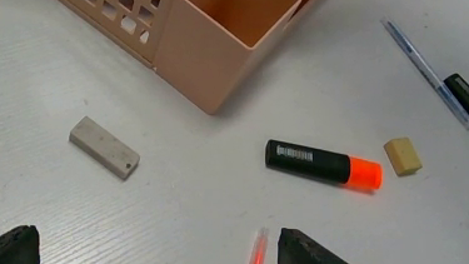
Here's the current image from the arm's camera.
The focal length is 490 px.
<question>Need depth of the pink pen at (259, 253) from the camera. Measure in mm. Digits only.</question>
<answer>380</answer>
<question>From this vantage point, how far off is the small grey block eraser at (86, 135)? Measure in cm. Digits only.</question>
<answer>37</answer>
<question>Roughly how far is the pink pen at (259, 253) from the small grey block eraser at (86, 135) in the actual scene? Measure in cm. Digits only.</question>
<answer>16</answer>
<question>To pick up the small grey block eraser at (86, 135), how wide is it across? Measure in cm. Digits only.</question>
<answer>2</answer>
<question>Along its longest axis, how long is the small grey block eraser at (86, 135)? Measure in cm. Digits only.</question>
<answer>6</answer>
